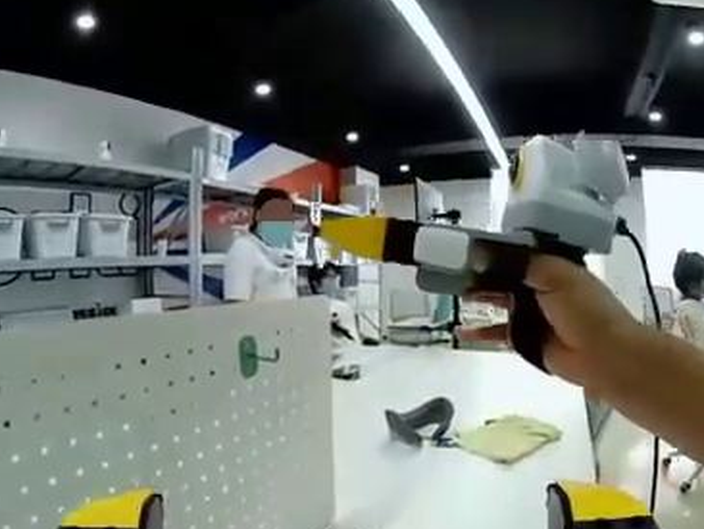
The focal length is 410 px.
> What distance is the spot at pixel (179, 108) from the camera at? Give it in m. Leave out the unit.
3.17
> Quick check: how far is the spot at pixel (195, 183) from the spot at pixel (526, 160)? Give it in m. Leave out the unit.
2.57
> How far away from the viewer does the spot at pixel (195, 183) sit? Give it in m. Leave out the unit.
2.49
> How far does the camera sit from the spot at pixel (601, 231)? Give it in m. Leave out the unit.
0.21
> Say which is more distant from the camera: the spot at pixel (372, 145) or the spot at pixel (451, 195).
spot at pixel (451, 195)
